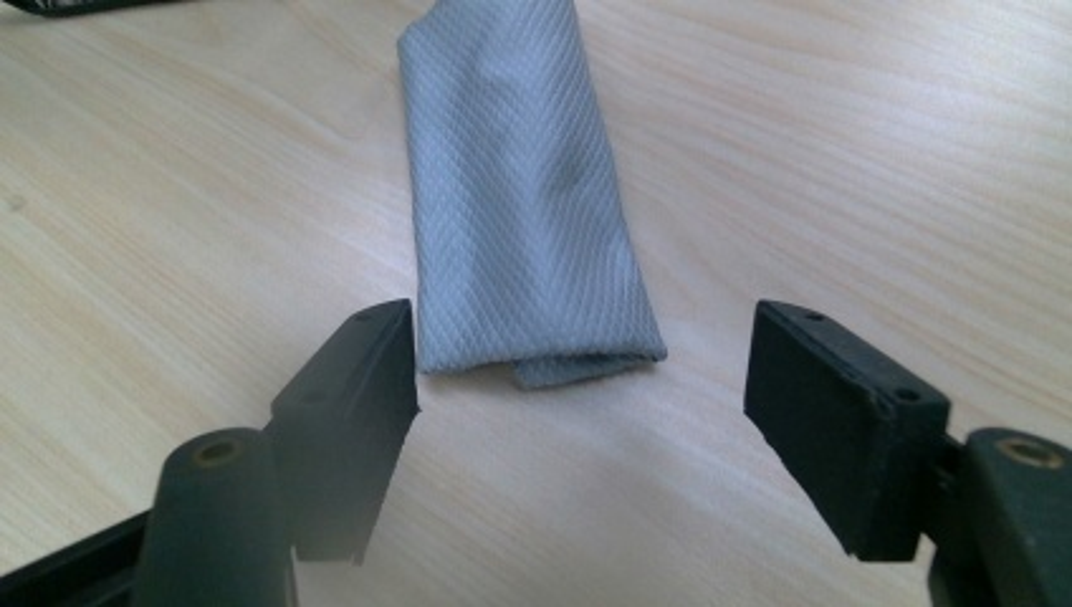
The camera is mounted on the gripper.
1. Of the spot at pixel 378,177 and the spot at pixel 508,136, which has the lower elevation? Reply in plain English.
The spot at pixel 378,177 is lower.
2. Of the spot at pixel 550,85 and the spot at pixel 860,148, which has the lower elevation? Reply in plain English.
It's the spot at pixel 860,148.
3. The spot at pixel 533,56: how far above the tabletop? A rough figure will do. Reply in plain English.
Its height is 3 cm.
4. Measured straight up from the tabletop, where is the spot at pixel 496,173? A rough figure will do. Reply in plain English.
It's 2 cm up.
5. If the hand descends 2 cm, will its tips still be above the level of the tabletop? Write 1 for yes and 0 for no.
1
